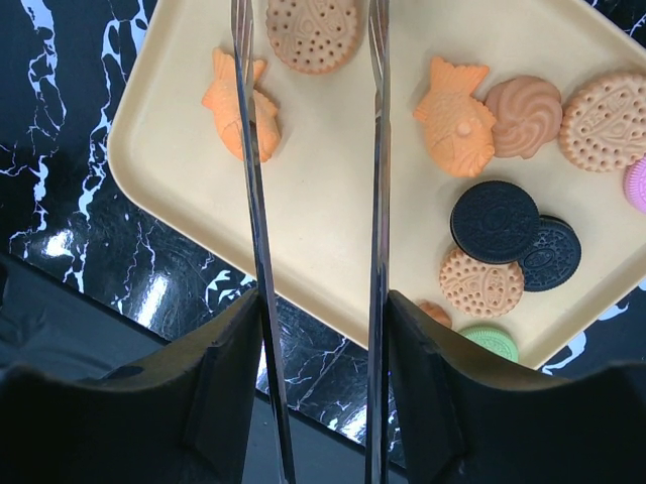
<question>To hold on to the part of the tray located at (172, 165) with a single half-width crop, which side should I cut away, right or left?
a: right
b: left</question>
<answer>a</answer>
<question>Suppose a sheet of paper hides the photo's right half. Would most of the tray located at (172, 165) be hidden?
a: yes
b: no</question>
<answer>b</answer>
